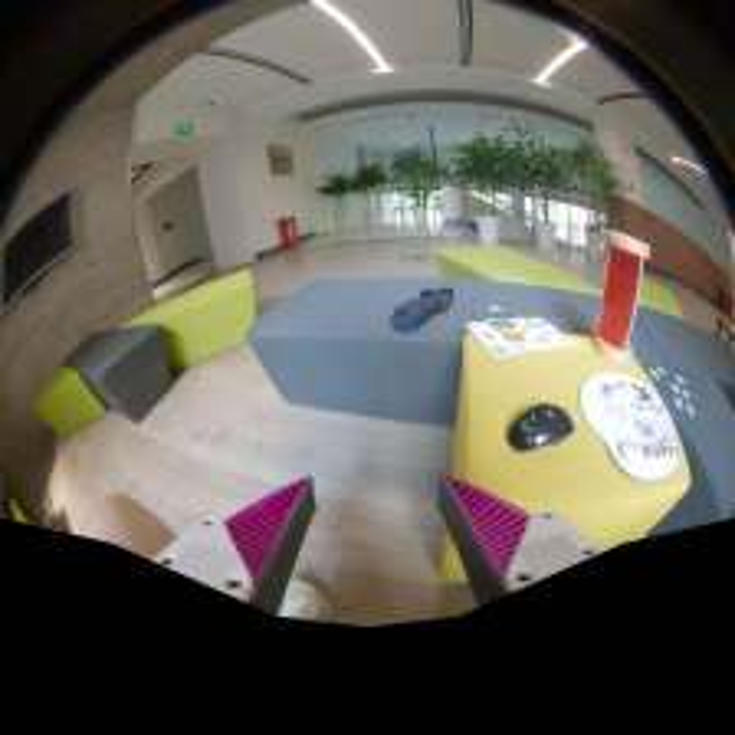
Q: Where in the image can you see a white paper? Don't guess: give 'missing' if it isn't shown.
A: <513, 333>
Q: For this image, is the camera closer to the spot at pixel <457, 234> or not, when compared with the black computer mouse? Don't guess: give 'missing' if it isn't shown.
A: no
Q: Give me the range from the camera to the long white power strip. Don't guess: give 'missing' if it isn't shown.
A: missing
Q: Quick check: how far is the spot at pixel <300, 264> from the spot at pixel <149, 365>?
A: roughly 108.2 inches
